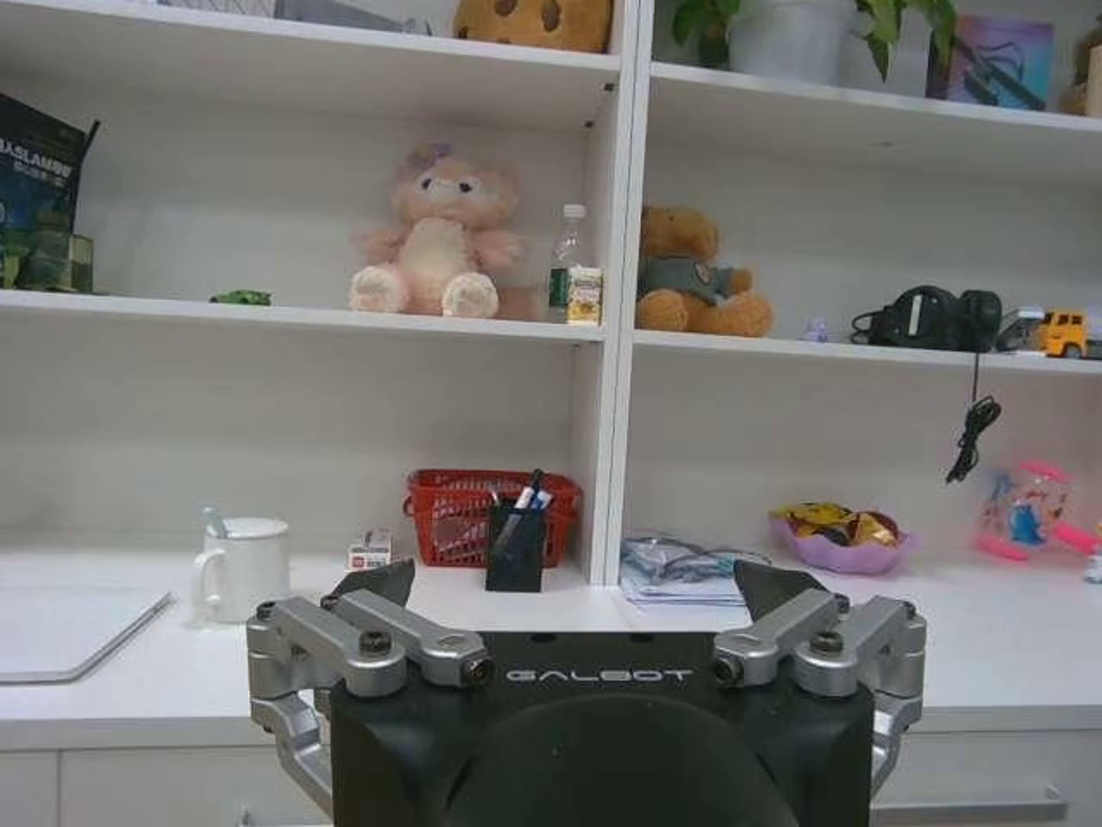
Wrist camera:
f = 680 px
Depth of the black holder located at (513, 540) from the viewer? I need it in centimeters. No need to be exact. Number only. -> 86
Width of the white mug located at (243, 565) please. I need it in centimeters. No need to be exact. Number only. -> 10
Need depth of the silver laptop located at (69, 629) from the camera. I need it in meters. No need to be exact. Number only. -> 0.65
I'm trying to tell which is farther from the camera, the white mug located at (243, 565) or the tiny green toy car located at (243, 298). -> tiny green toy car
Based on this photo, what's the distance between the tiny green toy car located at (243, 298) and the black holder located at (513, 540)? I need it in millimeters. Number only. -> 473
